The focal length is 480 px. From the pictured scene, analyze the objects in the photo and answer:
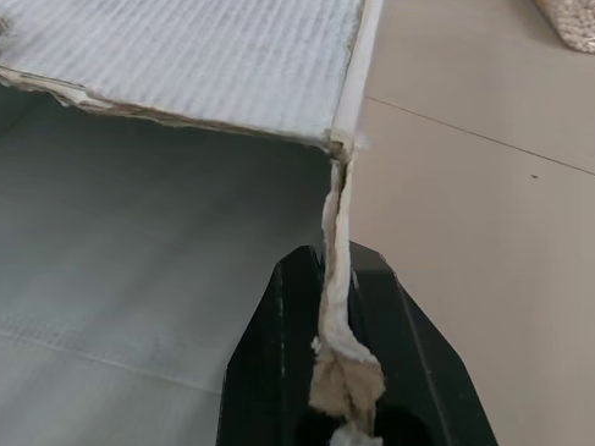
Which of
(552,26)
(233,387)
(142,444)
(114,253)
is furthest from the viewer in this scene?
(552,26)

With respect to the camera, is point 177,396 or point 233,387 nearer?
point 233,387

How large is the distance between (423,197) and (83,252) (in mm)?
122

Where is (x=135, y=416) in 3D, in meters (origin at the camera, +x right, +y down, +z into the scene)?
(-0.041, 0.048, 0.118)

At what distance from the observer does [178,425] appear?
117 millimetres

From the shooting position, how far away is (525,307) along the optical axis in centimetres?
14.8

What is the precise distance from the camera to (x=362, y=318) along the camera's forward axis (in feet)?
0.223

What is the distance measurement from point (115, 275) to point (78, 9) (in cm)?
8.6

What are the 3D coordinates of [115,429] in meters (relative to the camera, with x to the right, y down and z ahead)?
(-0.045, 0.051, 0.116)

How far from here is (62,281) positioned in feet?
0.477

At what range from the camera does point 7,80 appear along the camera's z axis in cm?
7.0

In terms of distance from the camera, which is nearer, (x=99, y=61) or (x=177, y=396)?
(x=99, y=61)

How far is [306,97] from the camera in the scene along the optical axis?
0.069 m

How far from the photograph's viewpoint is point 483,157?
0.201 metres

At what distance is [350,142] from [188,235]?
0.351ft

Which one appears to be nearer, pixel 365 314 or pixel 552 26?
pixel 365 314

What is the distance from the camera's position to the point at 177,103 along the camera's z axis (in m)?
0.068

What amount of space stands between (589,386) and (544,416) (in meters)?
0.017

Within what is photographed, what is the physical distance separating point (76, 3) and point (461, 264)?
131 mm

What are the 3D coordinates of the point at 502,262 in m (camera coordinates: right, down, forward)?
(0.068, 0.013, 0.160)

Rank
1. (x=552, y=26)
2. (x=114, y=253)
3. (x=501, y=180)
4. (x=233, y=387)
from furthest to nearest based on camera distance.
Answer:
(x=552, y=26), (x=501, y=180), (x=114, y=253), (x=233, y=387)

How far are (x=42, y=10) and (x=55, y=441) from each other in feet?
0.317

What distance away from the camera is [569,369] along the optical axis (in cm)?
13.4
